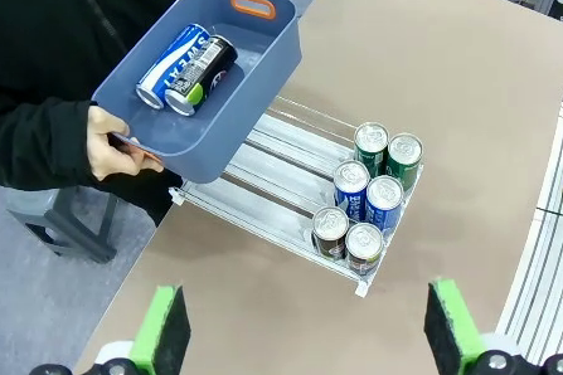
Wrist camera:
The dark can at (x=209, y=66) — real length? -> It measures roughly 0.122m.
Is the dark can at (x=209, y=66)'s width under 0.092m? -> Yes.
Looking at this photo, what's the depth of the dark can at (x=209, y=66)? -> Its depth is about 0.604m.
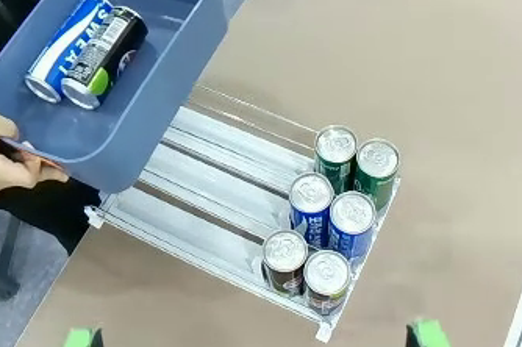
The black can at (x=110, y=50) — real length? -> It measures roughly 0.122m.
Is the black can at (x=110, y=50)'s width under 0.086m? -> Yes.
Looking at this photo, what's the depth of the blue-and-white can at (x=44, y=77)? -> Its depth is about 0.586m.
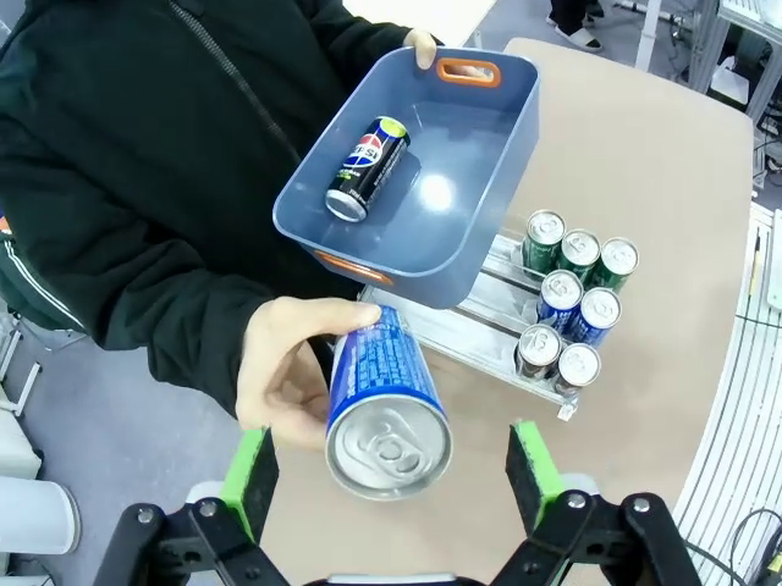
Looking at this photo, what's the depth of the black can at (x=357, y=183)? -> Its depth is about 0.444m.
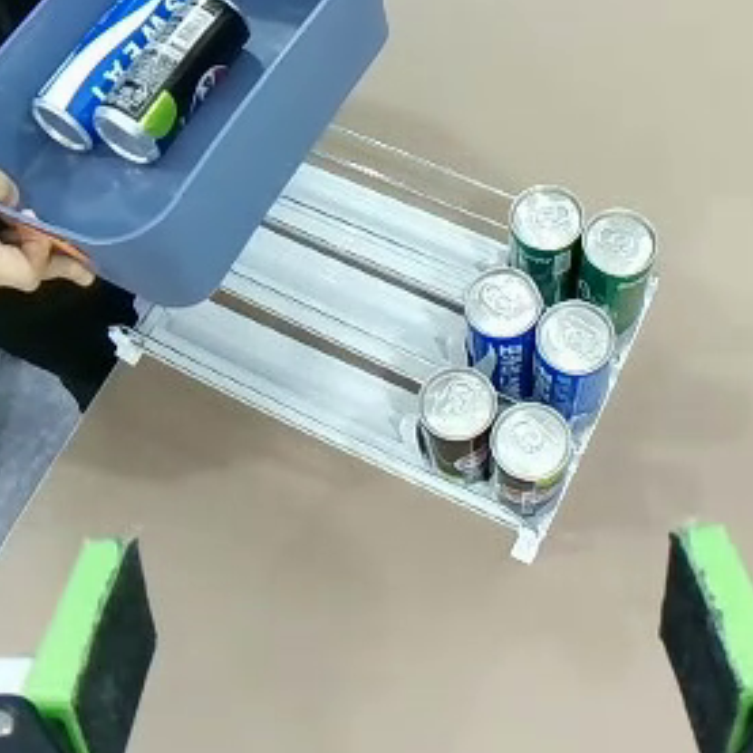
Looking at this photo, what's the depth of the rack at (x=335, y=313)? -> Its depth is about 0.796m.
